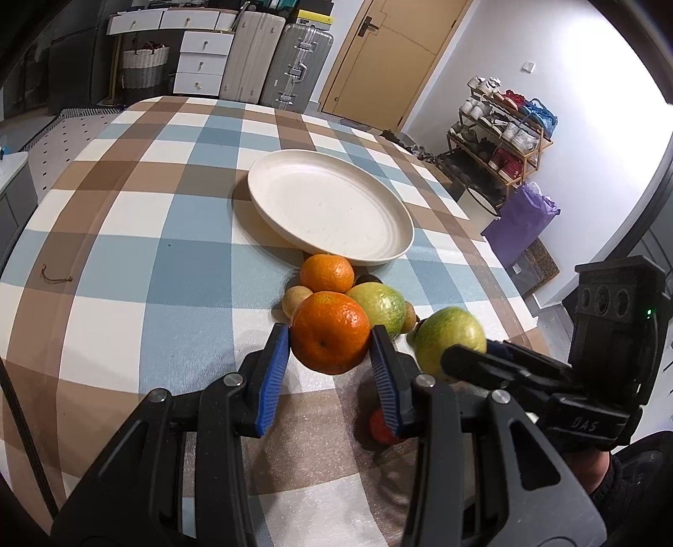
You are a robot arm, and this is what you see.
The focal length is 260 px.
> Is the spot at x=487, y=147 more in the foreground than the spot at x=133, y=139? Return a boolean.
False
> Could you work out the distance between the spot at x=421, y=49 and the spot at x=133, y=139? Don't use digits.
Three hundred forty-eight centimetres.
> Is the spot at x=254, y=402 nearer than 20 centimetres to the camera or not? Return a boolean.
True
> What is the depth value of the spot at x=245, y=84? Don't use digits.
One hundred seventy centimetres.
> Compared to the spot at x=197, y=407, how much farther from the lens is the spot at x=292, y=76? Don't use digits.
One hundred sixty-five centimetres.
